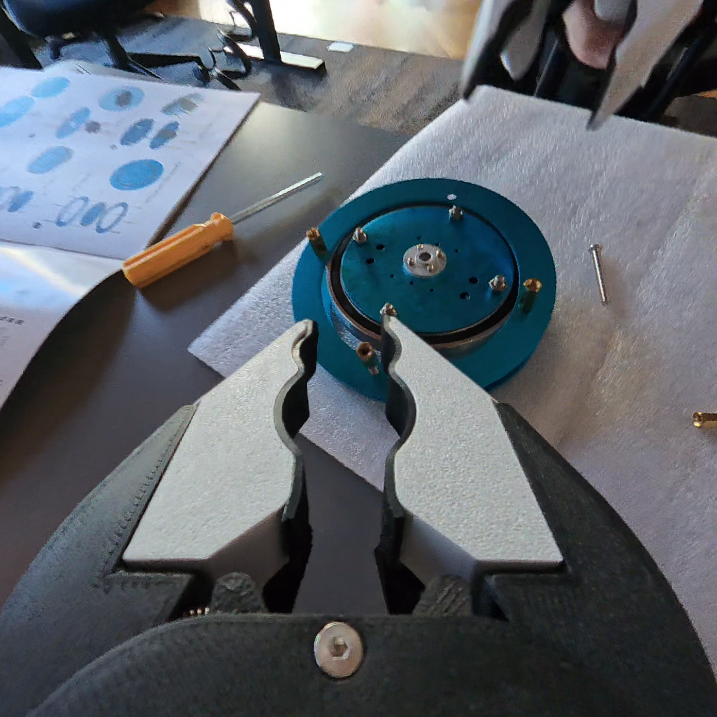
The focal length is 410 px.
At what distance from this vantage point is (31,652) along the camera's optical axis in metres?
0.05

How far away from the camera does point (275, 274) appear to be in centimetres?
24.0

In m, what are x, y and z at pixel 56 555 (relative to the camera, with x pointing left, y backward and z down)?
(0.047, -0.064, 0.031)

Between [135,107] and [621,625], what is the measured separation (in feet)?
1.53

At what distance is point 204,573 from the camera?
0.06m

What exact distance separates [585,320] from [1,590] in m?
0.28

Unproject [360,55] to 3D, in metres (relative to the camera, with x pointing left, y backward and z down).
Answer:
(-0.009, -1.941, -1.414)

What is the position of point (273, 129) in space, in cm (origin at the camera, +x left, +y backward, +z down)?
(6.8, -33.3, -18.4)

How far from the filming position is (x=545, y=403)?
0.590 feet

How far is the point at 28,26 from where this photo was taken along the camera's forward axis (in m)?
1.35

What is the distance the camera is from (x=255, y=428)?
0.09 m

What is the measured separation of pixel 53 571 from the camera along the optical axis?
0.202 feet

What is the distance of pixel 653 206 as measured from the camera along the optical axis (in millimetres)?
236

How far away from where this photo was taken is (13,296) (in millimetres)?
233

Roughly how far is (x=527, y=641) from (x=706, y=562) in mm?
139
